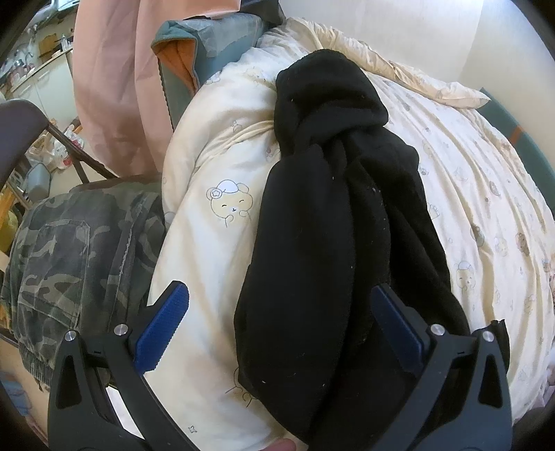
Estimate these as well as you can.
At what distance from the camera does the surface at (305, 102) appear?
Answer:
~10.6 inches
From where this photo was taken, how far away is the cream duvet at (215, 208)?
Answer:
~8.7 inches
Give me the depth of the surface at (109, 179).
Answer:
~14.0 inches
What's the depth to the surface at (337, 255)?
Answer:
~6.3 inches
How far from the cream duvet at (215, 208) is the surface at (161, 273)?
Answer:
~3.5 inches
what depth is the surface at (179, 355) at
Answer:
~5.8 inches
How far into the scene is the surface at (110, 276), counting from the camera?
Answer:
~6.6 inches
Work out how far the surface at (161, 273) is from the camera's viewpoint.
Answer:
~7.4 inches
